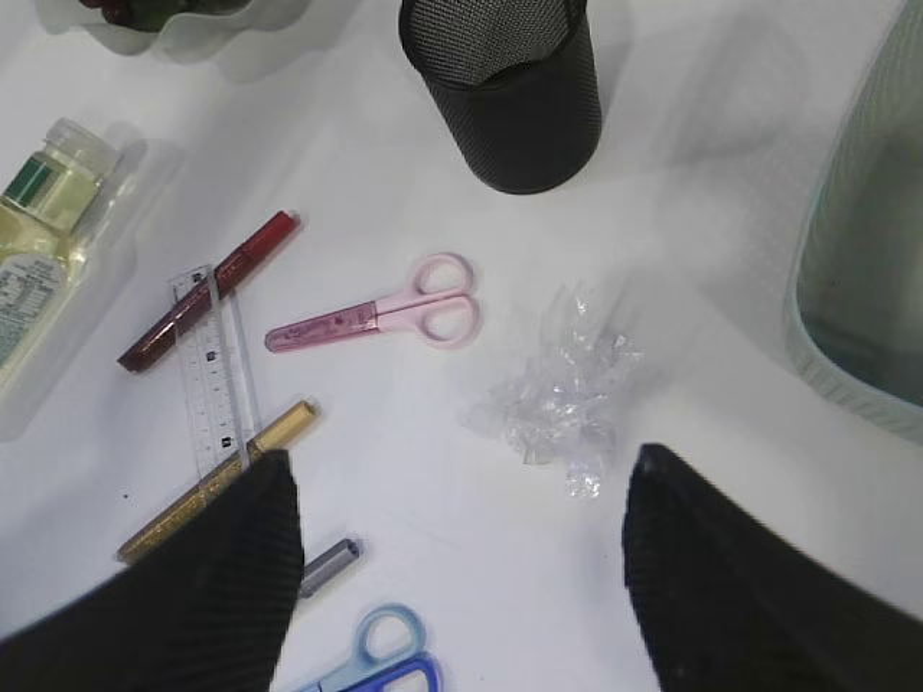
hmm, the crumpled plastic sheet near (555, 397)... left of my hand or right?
Right.

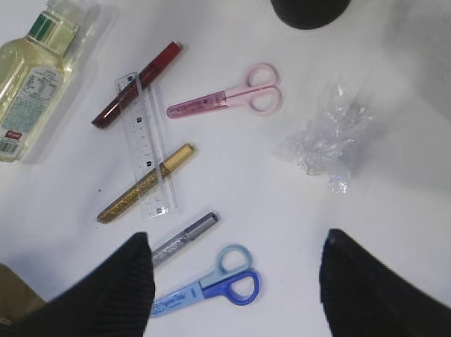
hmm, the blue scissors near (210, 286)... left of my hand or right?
Left.

